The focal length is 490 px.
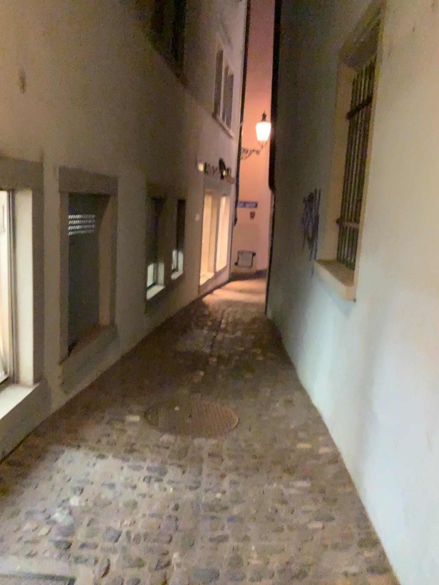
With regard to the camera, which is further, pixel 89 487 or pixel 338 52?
pixel 338 52

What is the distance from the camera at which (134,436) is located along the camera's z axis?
3162 mm

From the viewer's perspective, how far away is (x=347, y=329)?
2908 millimetres

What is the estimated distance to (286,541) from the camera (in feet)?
7.02

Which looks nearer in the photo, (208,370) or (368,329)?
(368,329)

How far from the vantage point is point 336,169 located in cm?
379

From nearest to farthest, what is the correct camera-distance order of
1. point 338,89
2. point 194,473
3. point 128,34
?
point 194,473, point 338,89, point 128,34

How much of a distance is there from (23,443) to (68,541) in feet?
3.17

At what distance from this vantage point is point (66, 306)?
349 centimetres

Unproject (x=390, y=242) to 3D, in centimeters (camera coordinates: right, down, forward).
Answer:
(78, -20, 221)

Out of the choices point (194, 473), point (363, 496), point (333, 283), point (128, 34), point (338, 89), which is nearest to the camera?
point (363, 496)

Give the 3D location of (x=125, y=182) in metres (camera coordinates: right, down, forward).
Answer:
(-0.87, -0.96, 4.56)

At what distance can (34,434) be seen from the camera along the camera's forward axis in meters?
3.01

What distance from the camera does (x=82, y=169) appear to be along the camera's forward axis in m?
3.50

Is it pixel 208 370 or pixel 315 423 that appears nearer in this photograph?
pixel 315 423

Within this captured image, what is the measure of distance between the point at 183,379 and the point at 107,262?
127 cm

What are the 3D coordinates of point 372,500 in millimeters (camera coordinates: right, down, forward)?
(694, 966, 2201)

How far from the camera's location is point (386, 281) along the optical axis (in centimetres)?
224

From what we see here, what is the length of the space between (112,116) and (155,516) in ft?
10.3

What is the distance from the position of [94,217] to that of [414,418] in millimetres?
3031

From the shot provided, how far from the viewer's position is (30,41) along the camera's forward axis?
2592 mm

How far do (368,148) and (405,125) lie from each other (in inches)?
23.2

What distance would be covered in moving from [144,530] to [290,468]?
1.00 meters
